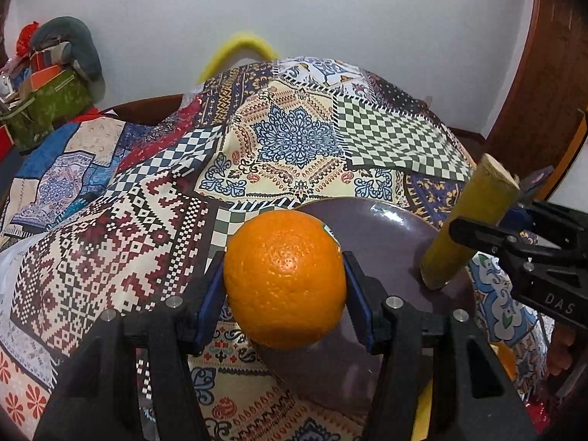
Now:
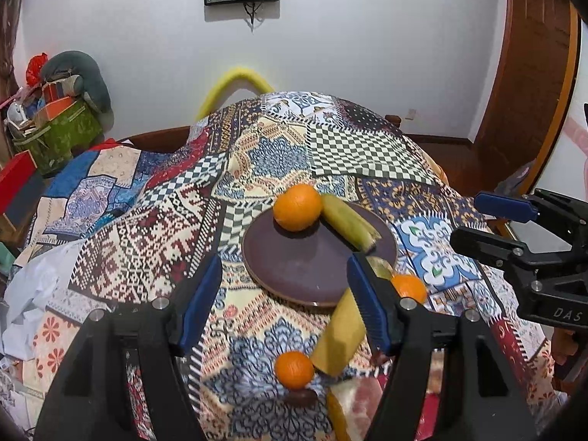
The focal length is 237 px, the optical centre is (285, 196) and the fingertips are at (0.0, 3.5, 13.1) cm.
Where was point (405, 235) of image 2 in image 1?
[475, 267]
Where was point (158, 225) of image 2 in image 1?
[107, 242]
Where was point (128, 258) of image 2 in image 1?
[69, 291]
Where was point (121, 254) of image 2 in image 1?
[59, 283]
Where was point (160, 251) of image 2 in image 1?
[108, 290]
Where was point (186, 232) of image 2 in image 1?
[148, 261]
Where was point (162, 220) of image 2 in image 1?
[113, 234]
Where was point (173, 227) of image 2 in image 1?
[128, 250]
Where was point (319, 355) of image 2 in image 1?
out of view
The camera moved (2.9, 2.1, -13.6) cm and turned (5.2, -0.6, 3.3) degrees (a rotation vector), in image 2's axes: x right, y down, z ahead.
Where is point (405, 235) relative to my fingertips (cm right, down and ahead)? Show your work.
Same point in image 1: (475, 267)
Lens distortion: too large to triangulate
Depth by eye: about 30.0 cm
Right of the camera: about 16.9 cm
Down from the camera: about 5.6 cm
From the fingertips = (right, down, depth) - fingertips = (16.9, 5.6, 30.0) - (0.0, 3.5, 13.1) = (16.9, 2.1, 16.9) cm
Between the fingers? no
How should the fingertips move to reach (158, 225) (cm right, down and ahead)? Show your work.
Same point in image 1: (107, 242)
Lens distortion: too large to triangulate
Depth by eye: about 28.8 cm
Right of the camera: about -17.5 cm
Down from the camera: about 4.0 cm
From the fingertips = (right, down, depth) - fingertips = (-17.5, 4.0, 28.8) - (0.0, 3.5, 13.1) = (-17.5, 0.5, 15.7) cm
Between the fingers? no
